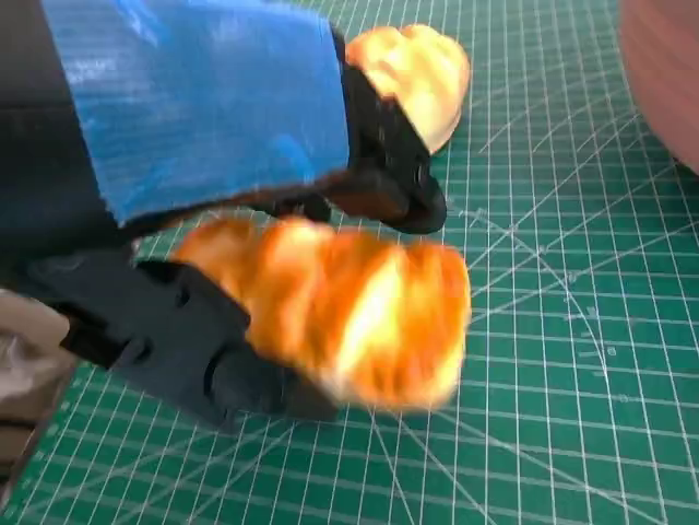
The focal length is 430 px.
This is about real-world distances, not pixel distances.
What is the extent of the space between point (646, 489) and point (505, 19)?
0.271 m

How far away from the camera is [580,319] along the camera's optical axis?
155mm

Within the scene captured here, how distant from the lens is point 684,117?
13.7cm

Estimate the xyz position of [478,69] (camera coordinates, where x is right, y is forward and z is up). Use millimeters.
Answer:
(77, 250, 115)

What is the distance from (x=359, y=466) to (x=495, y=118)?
0.181m

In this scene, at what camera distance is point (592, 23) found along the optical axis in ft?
0.832

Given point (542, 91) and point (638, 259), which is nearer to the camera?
point (638, 259)

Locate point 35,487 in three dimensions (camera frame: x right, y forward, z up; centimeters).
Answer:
(-11.8, 16.0, -8.4)

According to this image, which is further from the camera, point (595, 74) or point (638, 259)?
point (595, 74)

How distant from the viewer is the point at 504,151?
0.688 ft

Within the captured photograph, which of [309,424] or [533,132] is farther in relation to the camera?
[533,132]

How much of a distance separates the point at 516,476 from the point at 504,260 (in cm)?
8.1

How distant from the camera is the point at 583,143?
202mm

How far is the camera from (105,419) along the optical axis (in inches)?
6.71

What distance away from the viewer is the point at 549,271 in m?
0.168

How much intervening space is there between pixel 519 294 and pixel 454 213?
0.048 metres

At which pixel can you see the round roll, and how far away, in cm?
(421, 77), 18.6 cm

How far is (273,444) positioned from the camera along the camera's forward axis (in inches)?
5.99

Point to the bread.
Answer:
(360, 311)
